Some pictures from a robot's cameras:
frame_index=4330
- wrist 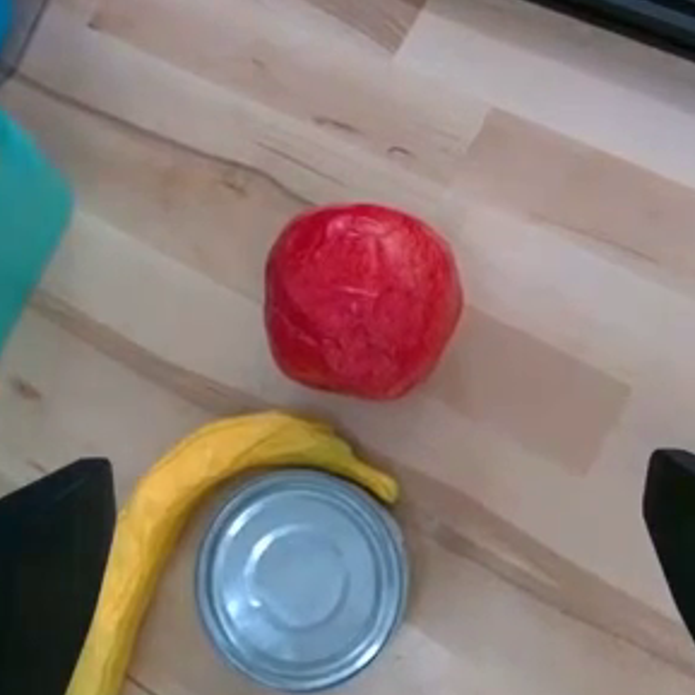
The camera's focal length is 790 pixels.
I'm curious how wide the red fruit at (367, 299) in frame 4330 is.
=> ~0.074 metres
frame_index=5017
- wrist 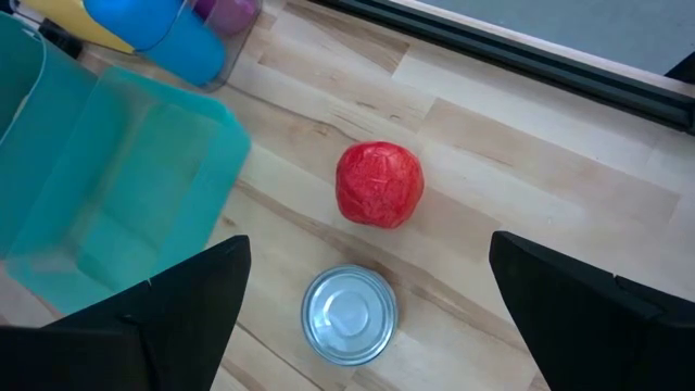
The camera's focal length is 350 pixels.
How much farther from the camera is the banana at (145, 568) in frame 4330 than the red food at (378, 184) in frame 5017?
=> 0.047 metres
